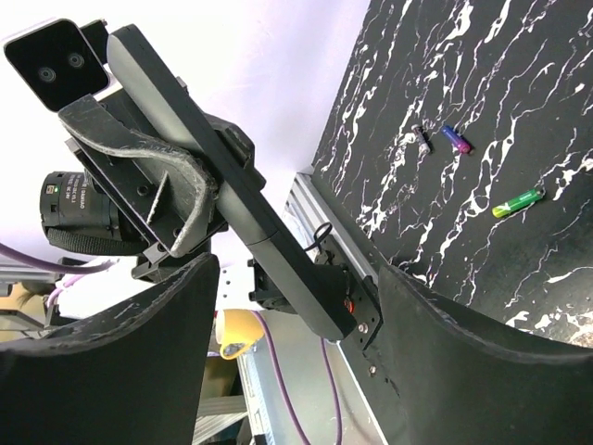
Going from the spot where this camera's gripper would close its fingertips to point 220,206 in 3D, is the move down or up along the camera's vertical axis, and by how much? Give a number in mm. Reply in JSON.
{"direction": "up", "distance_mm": 28}

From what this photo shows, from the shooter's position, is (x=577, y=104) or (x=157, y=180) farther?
(x=577, y=104)

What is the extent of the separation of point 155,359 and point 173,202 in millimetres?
110

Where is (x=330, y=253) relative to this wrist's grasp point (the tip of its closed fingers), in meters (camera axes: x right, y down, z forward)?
(0.052, 0.026, 0.455)

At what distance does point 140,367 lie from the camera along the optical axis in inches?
3.00

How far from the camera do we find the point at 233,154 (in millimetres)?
139

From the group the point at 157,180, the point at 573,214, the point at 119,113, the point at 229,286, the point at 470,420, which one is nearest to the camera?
the point at 470,420

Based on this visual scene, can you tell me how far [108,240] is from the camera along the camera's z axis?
272 mm

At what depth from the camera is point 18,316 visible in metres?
0.613

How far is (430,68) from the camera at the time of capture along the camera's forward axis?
44.8 centimetres

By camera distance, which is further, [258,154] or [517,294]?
[258,154]

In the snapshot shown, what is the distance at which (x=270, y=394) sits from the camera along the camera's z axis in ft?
2.597

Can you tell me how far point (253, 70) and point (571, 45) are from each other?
18.41 inches

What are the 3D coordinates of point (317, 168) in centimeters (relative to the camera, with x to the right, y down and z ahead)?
(3.3, -11.2, 70.3)

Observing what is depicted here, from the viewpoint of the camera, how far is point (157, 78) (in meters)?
0.130

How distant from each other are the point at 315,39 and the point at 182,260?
1.599ft

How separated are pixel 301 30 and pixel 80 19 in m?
0.336

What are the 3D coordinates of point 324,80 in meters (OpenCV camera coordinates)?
(0.046, -0.271, 0.671)

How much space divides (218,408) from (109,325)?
8.448ft

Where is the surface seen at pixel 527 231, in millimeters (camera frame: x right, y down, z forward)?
(200, 4, 317)

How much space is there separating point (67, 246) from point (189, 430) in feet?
0.692

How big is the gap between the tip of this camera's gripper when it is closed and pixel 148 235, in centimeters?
10.5

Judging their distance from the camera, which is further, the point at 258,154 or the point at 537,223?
the point at 258,154

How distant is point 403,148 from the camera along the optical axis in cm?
47.9

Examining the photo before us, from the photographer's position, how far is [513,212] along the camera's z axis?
1.082 feet

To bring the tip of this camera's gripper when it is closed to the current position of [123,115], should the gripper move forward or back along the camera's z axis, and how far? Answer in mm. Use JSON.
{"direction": "forward", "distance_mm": 59}

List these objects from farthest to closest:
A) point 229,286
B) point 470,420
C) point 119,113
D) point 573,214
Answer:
point 229,286 → point 573,214 → point 119,113 → point 470,420
